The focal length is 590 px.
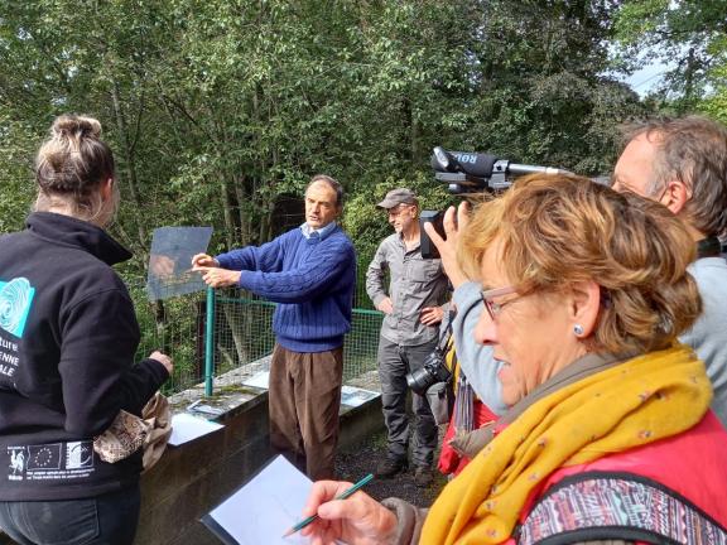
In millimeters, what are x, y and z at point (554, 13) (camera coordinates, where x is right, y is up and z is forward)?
(4491, 6086, 13524)

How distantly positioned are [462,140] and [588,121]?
116 inches

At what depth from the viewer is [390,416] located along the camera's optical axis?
4652 millimetres

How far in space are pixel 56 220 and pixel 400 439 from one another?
3.36m

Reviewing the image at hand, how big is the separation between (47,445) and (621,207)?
1.79 metres

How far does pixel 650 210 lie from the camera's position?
0.97 metres

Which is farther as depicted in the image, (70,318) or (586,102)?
(586,102)

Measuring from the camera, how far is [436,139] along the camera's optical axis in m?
12.2

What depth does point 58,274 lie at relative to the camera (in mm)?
1799

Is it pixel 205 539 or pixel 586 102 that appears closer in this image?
pixel 205 539

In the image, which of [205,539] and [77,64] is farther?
[77,64]

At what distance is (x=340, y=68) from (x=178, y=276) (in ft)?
26.1

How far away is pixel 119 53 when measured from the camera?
10.5m

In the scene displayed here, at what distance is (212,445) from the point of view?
3568 mm

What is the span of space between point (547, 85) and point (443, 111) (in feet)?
8.65

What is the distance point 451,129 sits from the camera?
39.4 ft

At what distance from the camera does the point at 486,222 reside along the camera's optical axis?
1.06 meters

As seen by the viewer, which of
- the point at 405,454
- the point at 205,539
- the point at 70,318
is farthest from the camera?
the point at 405,454

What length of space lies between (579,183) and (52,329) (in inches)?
60.8

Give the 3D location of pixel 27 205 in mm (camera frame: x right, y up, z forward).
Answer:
(-5611, 1132, 10254)

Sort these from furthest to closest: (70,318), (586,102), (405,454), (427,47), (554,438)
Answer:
(586,102)
(427,47)
(405,454)
(70,318)
(554,438)

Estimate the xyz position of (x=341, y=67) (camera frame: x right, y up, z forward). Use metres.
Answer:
(-0.37, 3.50, 10.09)

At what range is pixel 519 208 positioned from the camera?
3.22 feet
